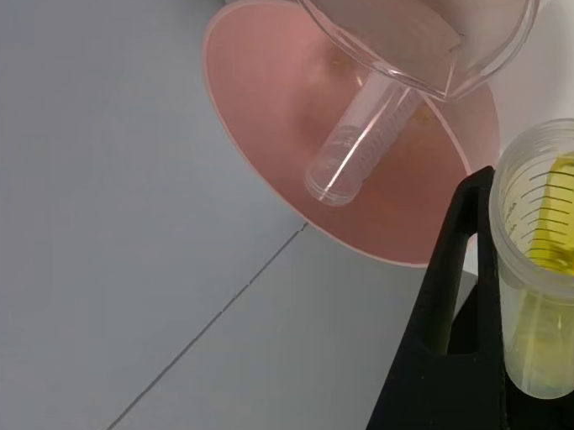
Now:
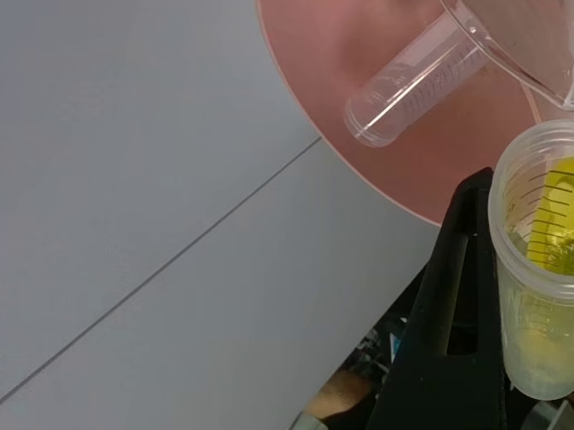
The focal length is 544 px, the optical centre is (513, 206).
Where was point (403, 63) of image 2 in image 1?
[349, 125]
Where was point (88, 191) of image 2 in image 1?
[84, 298]
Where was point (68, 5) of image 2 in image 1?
[49, 127]
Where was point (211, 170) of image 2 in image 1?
[200, 266]
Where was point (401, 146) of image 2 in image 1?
[364, 202]
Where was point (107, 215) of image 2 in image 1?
[105, 319]
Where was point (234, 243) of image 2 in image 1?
[235, 337]
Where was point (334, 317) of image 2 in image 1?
[351, 407]
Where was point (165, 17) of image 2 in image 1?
[138, 127]
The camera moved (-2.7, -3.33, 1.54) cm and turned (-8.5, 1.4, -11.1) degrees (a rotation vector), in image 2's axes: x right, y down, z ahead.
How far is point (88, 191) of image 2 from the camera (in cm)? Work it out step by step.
Same point in image 1: (84, 298)
Lens distortion: too large to triangulate
Depth ≈ 28.1 cm
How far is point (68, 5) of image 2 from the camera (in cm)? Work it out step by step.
Same point in image 1: (49, 127)
Lens distortion: too large to triangulate
Depth ≈ 22.7 cm
